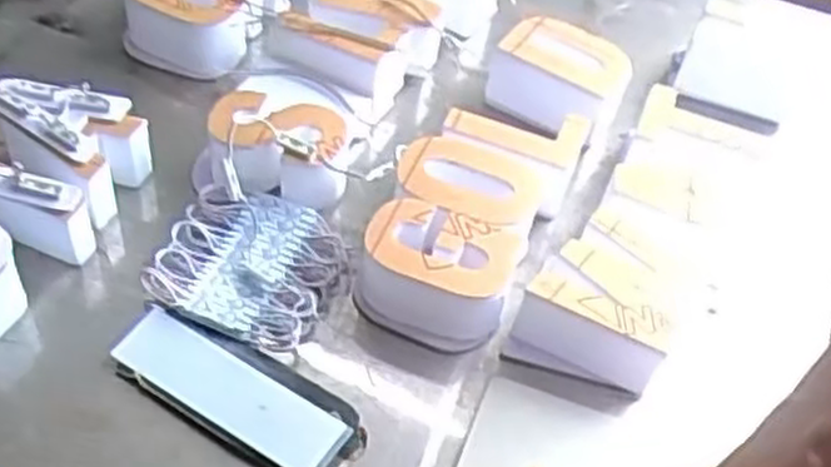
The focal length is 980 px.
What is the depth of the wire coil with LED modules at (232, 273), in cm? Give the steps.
Endpoints: (171, 229), (328, 303)
Actual size ≈ 10.3 cm
Size in pixels = √((328 - 171)² + (303 - 229)²) = 174 px
Distance from the camera = focal length × actual size / size in pixels = 980 × 10.3 / 174 = 58.0 cm
